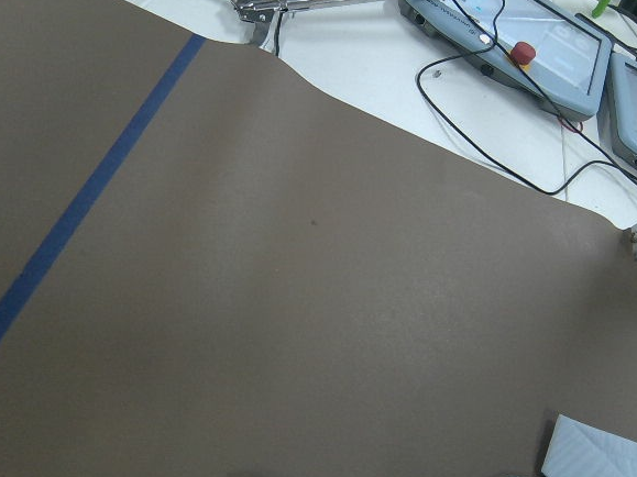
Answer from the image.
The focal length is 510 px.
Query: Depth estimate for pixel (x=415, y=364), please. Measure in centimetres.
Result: 29.0 cm
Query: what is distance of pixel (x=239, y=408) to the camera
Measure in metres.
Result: 0.246 m
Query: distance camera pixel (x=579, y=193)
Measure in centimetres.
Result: 60.0 cm
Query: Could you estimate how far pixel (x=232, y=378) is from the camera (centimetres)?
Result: 25.2 cm
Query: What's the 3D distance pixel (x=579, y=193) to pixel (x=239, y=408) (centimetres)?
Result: 51.3 cm
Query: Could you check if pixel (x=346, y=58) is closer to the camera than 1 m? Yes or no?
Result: Yes
